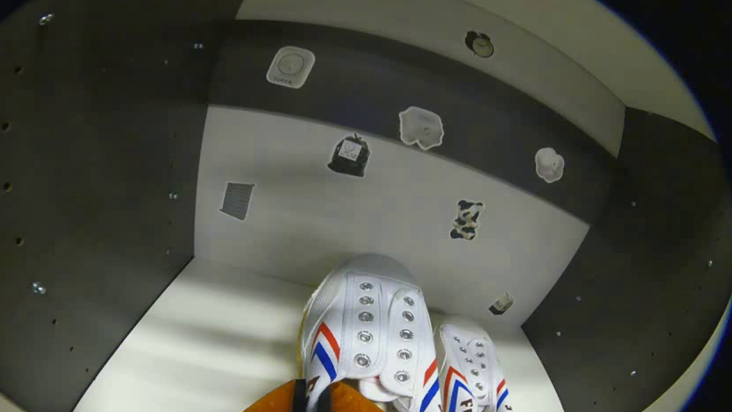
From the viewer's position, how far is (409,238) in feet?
1.03

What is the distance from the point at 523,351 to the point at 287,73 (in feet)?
1.64

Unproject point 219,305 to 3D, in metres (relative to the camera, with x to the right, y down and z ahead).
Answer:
(-0.143, 0.111, 0.238)

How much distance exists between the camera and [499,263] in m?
0.34

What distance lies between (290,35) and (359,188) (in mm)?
191

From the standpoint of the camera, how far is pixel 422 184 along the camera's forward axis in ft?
0.95

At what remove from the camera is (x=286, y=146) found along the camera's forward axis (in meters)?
0.26

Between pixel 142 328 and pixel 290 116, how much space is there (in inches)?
10.36

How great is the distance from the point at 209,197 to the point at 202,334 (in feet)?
0.54

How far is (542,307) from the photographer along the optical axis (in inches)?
13.91

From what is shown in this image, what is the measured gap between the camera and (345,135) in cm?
26.6

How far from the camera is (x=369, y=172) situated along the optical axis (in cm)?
28.2

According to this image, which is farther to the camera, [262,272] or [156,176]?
[262,272]

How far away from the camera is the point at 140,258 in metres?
0.18

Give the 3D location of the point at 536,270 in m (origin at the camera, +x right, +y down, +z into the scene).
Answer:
(0.249, 0.090, 0.347)

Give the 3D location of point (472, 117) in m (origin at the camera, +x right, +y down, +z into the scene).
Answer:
(0.111, -0.104, 0.266)

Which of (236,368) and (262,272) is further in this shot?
(262,272)

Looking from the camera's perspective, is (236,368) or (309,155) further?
(309,155)

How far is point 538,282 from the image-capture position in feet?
1.17

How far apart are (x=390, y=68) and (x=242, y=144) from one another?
0.546 ft

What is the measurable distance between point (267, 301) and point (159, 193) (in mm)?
169
